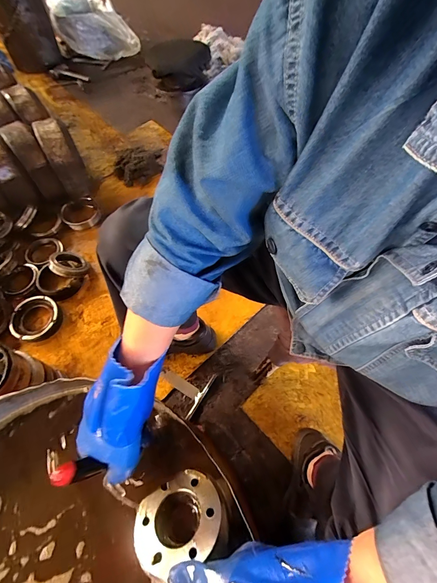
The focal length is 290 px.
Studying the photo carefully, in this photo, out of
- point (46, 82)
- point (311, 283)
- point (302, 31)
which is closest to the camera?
point (302, 31)

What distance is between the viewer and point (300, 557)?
29.2 centimetres

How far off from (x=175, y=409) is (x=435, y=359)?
0.620 meters

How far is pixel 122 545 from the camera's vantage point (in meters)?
0.404

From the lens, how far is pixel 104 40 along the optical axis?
3.160 ft

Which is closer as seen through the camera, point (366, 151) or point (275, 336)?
point (366, 151)

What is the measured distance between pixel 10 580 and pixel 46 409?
7.97 inches

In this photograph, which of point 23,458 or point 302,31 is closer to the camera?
point 302,31

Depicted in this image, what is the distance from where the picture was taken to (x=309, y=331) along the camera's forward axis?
32.6 cm

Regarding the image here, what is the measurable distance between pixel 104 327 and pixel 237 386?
40.0cm

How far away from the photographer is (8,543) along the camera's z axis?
0.398m

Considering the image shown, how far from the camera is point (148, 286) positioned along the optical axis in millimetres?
300

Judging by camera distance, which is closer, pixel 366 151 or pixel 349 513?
pixel 366 151

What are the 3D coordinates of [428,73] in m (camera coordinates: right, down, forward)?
(0.107, -0.112, 0.147)

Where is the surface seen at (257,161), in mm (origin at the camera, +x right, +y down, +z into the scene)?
(30, -100, 219)

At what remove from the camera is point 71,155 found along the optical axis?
0.846 metres

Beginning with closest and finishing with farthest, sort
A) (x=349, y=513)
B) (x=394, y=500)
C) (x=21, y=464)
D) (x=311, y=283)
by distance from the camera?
1. (x=311, y=283)
2. (x=394, y=500)
3. (x=349, y=513)
4. (x=21, y=464)

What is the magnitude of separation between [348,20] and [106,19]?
1.141 meters

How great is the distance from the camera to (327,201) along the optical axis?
0.706 ft

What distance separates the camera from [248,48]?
0.188 meters

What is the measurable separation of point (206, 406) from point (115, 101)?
1.095m

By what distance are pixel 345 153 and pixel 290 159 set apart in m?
0.037

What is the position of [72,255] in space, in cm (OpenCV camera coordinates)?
(-43.7, -10.7, 86.0)
